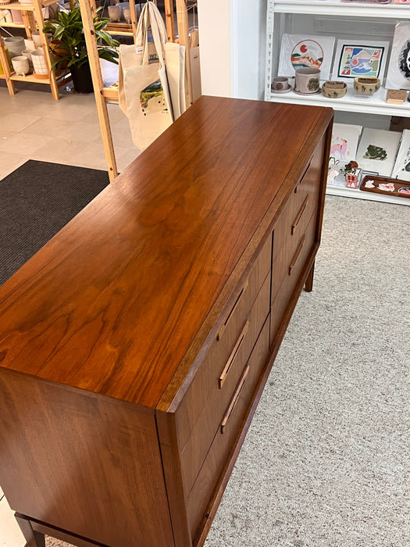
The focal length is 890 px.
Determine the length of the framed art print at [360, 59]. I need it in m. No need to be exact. 0.2m
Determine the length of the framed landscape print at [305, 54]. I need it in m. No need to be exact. 0.2m
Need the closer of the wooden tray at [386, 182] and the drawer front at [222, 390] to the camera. the drawer front
